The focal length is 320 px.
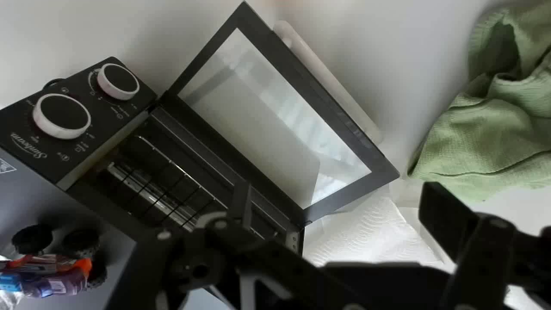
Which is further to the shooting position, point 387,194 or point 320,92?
point 387,194

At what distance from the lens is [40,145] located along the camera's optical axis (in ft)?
0.895

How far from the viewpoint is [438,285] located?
0.088 m

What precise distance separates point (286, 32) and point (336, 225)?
297 millimetres

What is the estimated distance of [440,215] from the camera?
0.462ft

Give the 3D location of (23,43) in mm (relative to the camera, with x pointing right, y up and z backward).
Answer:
(-349, 156, -435)

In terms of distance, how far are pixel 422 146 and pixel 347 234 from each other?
0.169 m

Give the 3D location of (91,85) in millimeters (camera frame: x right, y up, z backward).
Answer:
(-205, 79, -347)

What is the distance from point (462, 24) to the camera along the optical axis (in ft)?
1.258

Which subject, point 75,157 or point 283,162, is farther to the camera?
point 283,162

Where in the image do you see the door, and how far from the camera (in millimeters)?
[275,120], 442 millimeters

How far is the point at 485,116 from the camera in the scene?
359mm

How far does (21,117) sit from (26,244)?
4.30 inches

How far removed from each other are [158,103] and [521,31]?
43.8 centimetres

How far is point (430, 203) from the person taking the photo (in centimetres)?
15.0

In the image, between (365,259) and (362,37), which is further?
(365,259)

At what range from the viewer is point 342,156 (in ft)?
1.363

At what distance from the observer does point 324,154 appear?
430 mm
